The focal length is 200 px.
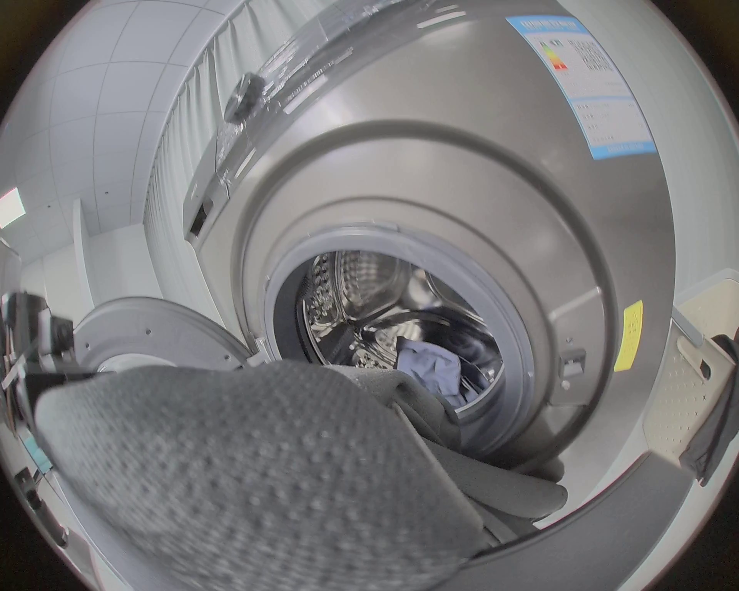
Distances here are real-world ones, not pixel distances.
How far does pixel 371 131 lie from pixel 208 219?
272 millimetres

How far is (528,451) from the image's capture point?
0.14m

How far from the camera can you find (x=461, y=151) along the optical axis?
0.10 metres

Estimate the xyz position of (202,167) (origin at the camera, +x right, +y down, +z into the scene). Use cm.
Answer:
(-24.7, -18.8, 20.7)

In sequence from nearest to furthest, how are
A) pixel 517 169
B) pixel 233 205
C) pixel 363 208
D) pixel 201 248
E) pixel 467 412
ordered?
pixel 517 169
pixel 363 208
pixel 233 205
pixel 467 412
pixel 201 248

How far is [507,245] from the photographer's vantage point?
11.0 cm

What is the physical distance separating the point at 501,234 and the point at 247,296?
30.7 cm

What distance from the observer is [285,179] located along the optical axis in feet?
0.53

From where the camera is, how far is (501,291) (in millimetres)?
119

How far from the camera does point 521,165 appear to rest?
0.08 metres

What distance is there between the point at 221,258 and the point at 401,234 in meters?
0.27

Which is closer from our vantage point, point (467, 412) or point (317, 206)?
point (317, 206)

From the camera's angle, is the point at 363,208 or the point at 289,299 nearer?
the point at 363,208

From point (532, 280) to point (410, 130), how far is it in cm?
12.5

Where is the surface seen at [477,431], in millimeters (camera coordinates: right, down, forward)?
(125, 160, 188)

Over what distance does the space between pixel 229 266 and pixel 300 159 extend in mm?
194

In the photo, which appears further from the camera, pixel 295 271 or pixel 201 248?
pixel 201 248

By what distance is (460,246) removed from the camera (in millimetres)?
124

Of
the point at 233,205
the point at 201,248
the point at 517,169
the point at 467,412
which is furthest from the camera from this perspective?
the point at 201,248

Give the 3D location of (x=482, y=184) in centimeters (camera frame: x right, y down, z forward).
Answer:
(6.7, -6.7, 10.2)

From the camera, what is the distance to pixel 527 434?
140 millimetres

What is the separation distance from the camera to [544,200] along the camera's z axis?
8.6 cm

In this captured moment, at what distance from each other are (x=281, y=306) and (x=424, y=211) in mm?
207
